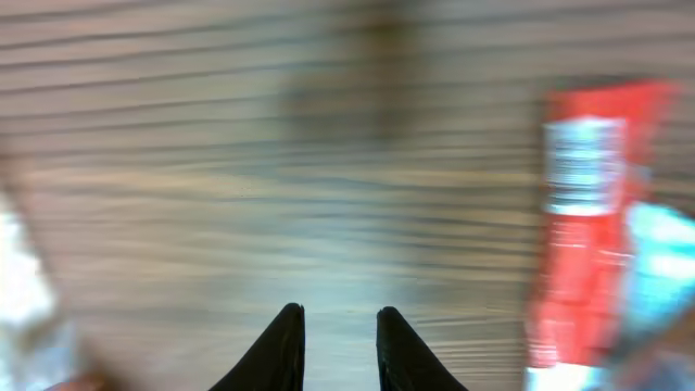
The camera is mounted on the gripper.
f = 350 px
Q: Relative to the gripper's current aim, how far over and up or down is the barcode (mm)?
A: right by 78 millimeters, up by 34 millimeters
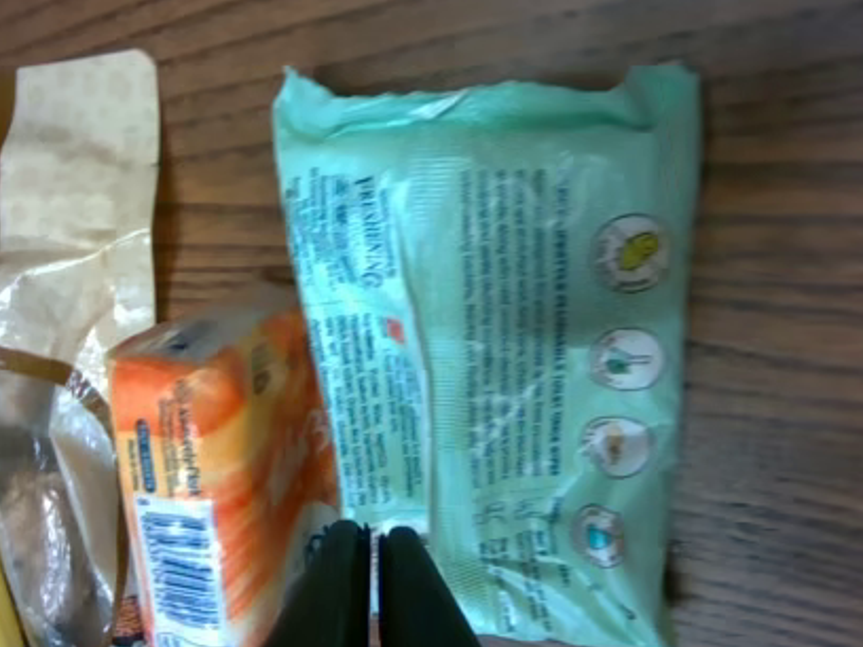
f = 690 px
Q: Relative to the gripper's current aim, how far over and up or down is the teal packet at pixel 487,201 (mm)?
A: right by 18 millimeters, up by 40 millimeters
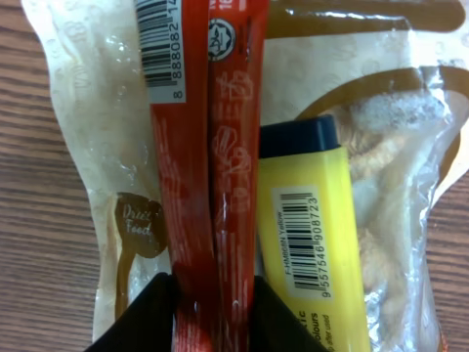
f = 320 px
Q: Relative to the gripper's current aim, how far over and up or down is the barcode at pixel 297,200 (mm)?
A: right by 23 millimeters, up by 29 millimeters
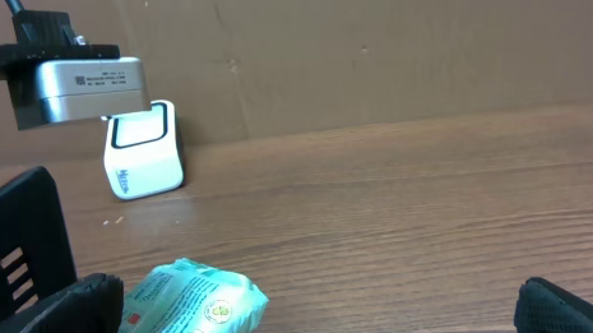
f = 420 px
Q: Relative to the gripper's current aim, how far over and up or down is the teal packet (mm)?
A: left by 61 millimeters, down by 83 millimeters
